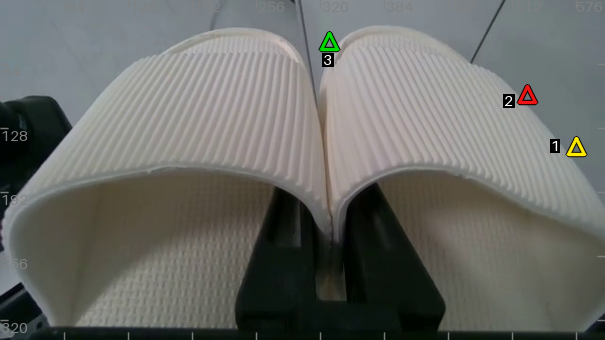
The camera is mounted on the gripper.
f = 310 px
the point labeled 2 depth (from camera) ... 282 millimeters
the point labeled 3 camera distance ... 499 millimeters
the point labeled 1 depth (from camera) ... 276 millimeters
